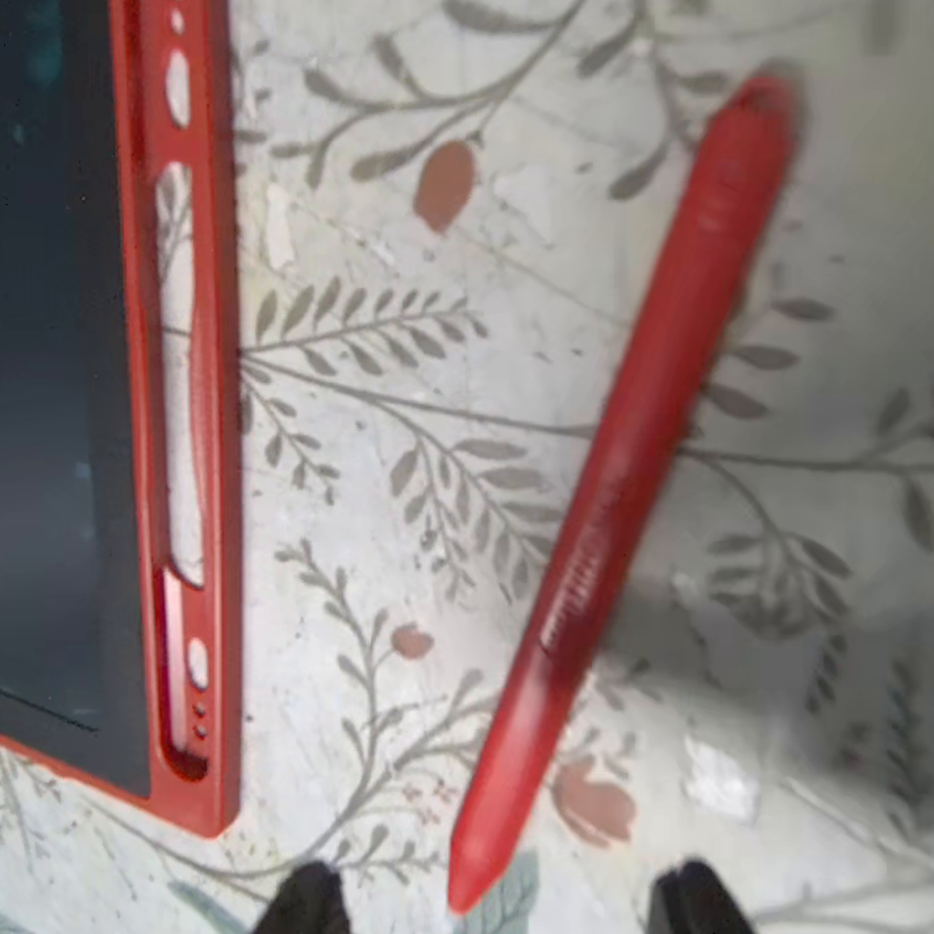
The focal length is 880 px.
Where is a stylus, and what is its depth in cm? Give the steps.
Location: (632, 470)
Edge pixels: (462, 914), (775, 76)
Size in the image = √((775 − 462)² + (914 − 76)²) = 895 px
Actual size ≈ 11.4 cm
Distance from the camera = focal length × actual size / size in the image = 880 × 11.4 / 895 = 11.2 cm
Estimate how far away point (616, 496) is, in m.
0.106
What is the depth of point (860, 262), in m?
0.092
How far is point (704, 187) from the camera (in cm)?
9.4
